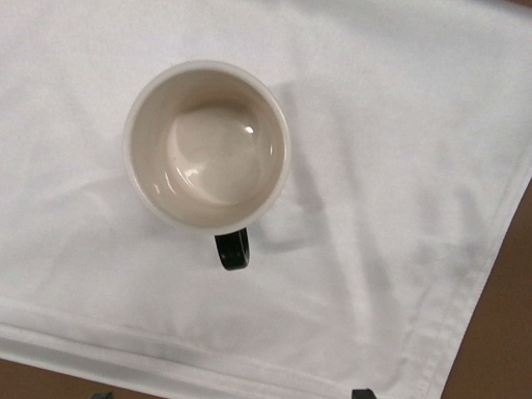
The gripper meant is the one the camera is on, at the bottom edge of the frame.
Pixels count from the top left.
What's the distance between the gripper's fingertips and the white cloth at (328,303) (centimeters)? I'd put it at 15.7 cm.
